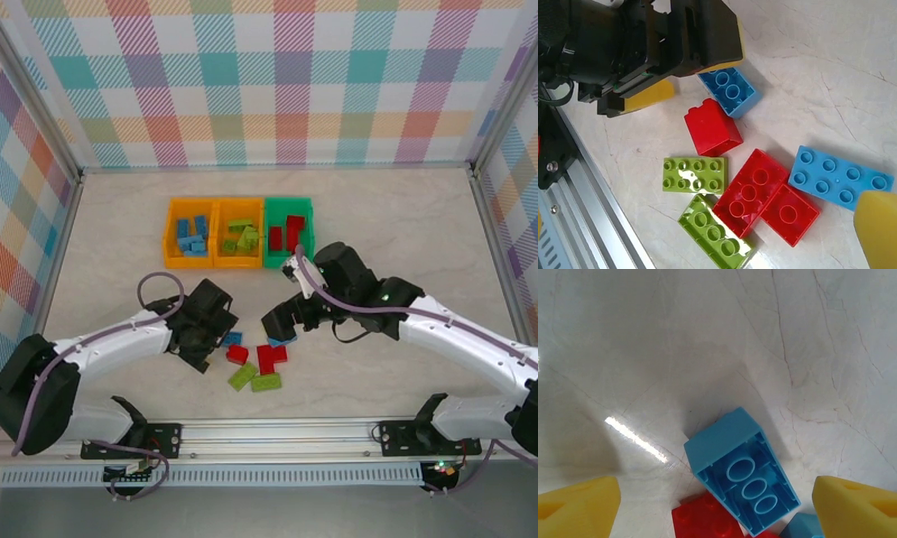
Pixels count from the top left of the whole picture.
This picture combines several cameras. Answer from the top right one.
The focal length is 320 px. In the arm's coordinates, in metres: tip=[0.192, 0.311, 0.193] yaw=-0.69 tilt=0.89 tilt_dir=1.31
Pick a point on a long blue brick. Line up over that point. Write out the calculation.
Long blue brick: at (840, 176)
Spot straight below the gripper: (798, 200)
Gap right in the picture ≈ 0.030 m
Gap up in the picture ≈ 0.016 m
Picture right, in the arm's axes = (cos(yaw), sin(yaw)) = (cos(-0.69), sin(-0.69)) = (0.771, -0.637)
Picture up, in the arm's axes = (-sin(yaw), cos(yaw)) = (0.637, 0.771)
Move = gap right × picture right + gap up × picture up = 0.030 × (0.771, -0.637) + 0.016 × (0.637, 0.771) = (0.033, -0.007) m
New position = tip + move = (0.192, 0.311) + (0.033, -0.007) = (0.225, 0.304) m
Length of the move = √(0.033² + (-0.007)²) = 0.034 m
Lined up already (within 0.02 m)? 0.034 ≥ 0.02, so no
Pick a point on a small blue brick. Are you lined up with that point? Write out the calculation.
Small blue brick: at (728, 91)
Spot straight below the gripper: (798, 200)
Gap right in the picture ≈ -0.050 m
Gap up in the picture ≈ 0.091 m
Picture right, in the arm's axes = (cos(yaw), sin(yaw)) = (cos(-0.69), sin(-0.69)) = (0.771, -0.637)
Picture up, in the arm's axes = (-sin(yaw), cos(yaw)) = (0.637, 0.771)
Move = gap right × picture right + gap up × picture up = -0.050 × (0.771, -0.637) + 0.091 × (0.637, 0.771) = (0.019, 0.102) m
New position = tip + move = (0.192, 0.311) + (0.019, 0.102) = (0.211, 0.413) m
Length of the move = √(0.019² + 0.102²) = 0.104 m
Lined up (within 0.02 m)? 0.104 ≥ 0.02, so no
